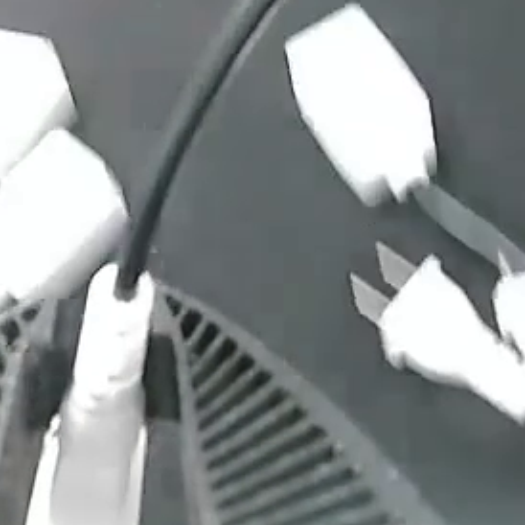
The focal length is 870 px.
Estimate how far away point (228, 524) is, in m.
0.085
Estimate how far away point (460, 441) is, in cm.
22.5
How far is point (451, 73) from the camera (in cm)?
28.8
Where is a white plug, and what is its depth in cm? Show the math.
Position in the image: (89, 470)
Endpoints: (55, 414), (146, 426)
Apparent size = sqrt((146 - 55)^2 + (426 - 414)^2) = 92 px
Actual size: about 1.3 cm
Depth = focal length * actual size / apparent size = 870 * 1.3 / 92 = 12.3 cm
